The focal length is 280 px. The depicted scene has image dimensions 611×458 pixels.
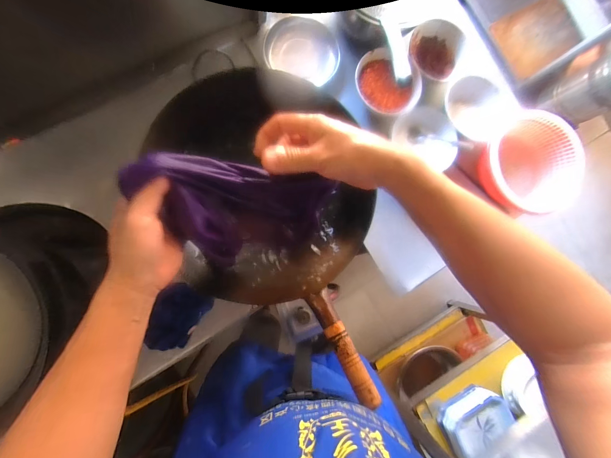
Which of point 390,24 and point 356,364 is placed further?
point 390,24

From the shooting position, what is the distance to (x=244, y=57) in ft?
2.281

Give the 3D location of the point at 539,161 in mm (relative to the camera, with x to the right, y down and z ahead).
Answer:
(607, -175, 732)

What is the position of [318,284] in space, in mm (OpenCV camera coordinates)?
(22, 90, 457)

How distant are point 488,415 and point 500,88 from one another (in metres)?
0.936

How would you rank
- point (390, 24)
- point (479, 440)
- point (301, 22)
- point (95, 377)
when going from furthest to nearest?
point (479, 440), point (301, 22), point (390, 24), point (95, 377)

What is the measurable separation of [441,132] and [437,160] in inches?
2.49

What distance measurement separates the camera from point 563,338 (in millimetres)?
239

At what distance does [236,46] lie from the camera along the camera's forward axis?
0.685 metres

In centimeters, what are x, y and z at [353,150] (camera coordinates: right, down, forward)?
(4.8, -7.9, 28.1)

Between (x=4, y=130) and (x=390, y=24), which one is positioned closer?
(x=390, y=24)

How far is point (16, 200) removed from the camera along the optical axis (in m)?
0.611

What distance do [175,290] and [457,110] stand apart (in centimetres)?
78.8

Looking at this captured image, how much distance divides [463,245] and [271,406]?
312mm

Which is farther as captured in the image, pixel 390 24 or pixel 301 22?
pixel 301 22

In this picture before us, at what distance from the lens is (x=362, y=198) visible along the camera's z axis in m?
0.487

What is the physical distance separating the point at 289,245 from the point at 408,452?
32.6 centimetres

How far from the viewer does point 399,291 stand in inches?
28.19

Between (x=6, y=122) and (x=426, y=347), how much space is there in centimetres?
163.2

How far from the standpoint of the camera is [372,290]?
1530 millimetres

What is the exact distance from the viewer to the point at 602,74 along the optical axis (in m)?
1.067

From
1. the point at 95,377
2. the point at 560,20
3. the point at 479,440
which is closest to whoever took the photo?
the point at 95,377

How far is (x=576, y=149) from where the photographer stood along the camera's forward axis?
0.669 metres
